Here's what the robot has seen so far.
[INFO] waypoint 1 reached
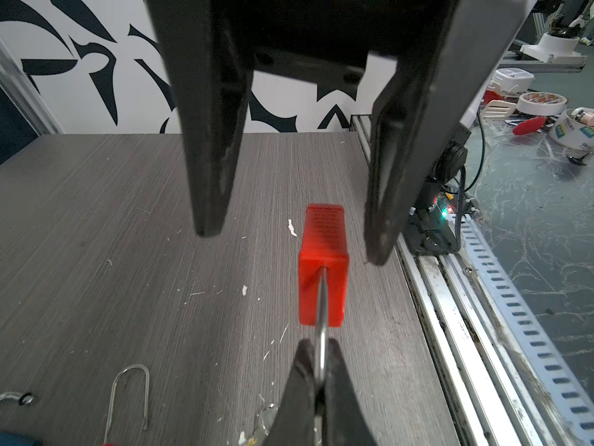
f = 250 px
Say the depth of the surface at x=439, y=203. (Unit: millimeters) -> About 407 millimetres.
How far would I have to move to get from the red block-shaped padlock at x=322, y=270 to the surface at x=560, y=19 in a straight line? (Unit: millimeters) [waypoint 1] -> Roughly 1398 millimetres.
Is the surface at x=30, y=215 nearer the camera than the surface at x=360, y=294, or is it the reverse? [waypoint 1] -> Should be the surface at x=360, y=294.
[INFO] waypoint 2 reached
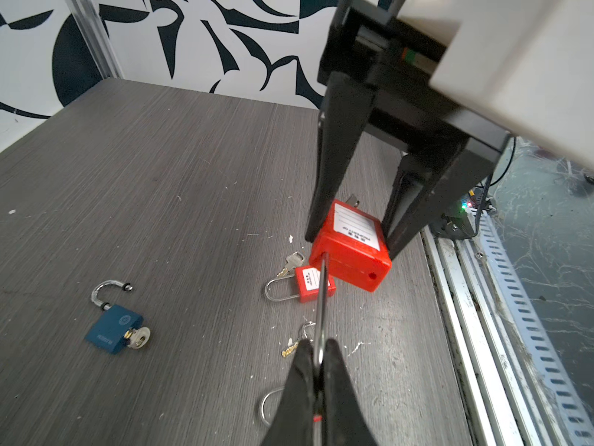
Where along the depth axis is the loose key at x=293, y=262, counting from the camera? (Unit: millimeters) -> 354 millimetres or so.
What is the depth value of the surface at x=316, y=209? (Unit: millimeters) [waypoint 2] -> It's 126 millimetres away.
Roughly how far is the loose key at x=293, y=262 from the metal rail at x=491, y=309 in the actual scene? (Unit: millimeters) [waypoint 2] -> My estimate is 277 millimetres.
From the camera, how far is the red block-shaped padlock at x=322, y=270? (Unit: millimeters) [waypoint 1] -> 98 millimetres or so.
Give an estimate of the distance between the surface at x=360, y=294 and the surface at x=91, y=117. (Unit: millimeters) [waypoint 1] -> About 726 millimetres apart.
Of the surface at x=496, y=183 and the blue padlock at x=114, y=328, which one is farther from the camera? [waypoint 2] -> The surface at x=496, y=183 is farther.
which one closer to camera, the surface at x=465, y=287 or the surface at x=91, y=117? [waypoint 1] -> The surface at x=465, y=287, I think.
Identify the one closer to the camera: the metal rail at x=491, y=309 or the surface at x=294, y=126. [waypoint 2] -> Going with the metal rail at x=491, y=309.
